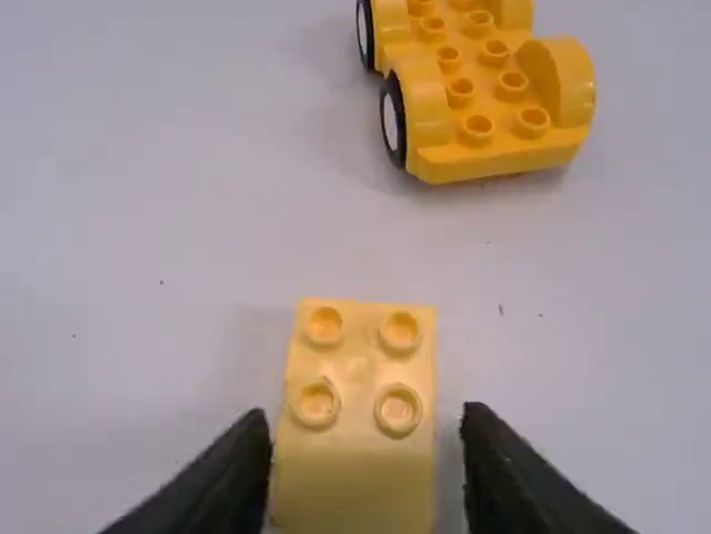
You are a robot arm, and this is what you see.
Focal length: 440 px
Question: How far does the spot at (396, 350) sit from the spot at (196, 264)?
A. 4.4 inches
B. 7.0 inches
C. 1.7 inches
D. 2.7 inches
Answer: D

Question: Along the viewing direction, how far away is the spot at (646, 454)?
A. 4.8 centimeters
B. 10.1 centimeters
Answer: B

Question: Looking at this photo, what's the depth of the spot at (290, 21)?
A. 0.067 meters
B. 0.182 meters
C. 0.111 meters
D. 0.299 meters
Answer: B

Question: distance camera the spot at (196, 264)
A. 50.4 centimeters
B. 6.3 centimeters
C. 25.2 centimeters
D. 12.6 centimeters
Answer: D

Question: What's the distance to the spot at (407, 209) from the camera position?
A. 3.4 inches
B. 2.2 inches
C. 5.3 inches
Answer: C

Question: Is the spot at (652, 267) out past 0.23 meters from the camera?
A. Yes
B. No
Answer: B

